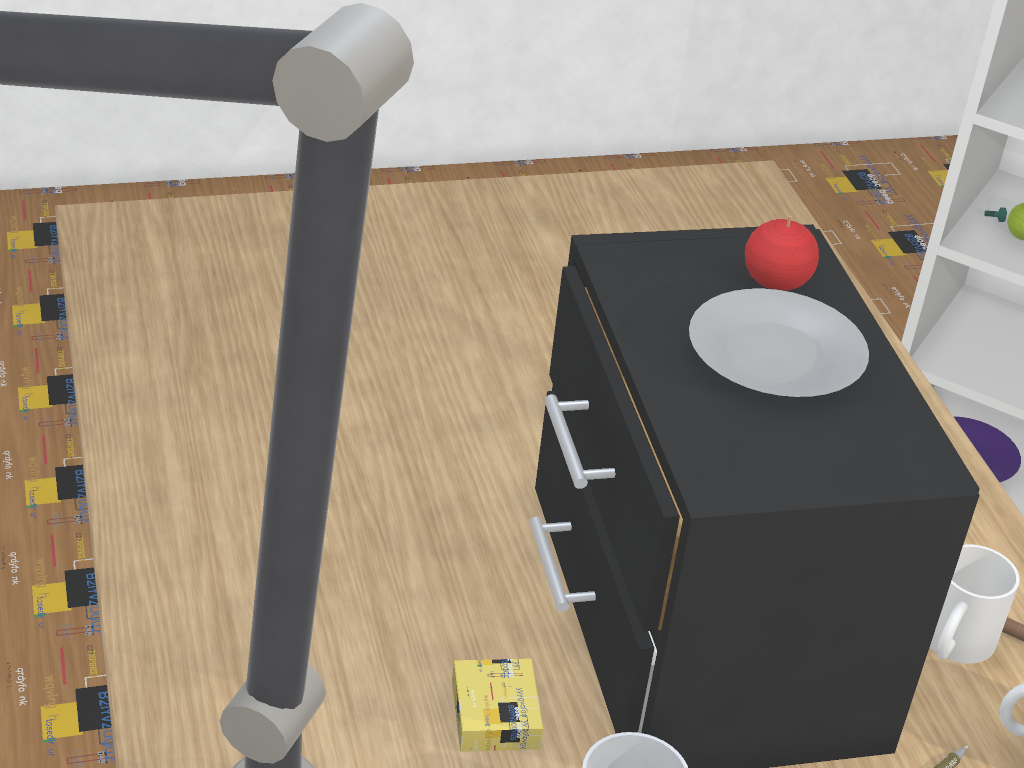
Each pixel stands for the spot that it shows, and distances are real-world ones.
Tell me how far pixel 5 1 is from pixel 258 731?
2424 mm

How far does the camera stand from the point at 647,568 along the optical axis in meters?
1.366

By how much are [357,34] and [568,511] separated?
709mm

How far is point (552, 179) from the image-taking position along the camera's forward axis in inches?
87.05

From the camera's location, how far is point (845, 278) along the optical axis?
1.556 metres

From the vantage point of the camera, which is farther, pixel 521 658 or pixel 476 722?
pixel 521 658

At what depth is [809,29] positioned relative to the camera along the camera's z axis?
3879mm

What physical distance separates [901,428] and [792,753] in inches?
11.73

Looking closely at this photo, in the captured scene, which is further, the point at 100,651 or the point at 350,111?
the point at 100,651

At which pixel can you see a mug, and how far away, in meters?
(974,614), 1.572 meters

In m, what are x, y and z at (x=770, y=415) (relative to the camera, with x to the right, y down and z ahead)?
(0.202, 0.025, 1.394)

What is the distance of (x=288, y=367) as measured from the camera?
43.64 inches

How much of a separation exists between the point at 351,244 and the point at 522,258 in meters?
1.024

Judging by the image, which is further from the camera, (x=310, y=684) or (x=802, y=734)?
(x=802, y=734)

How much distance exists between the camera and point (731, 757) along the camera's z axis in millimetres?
1474

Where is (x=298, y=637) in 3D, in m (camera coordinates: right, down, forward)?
(-0.152, 0.180, 1.265)

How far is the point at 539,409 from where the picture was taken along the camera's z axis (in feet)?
6.061

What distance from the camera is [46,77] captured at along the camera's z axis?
3.384 ft
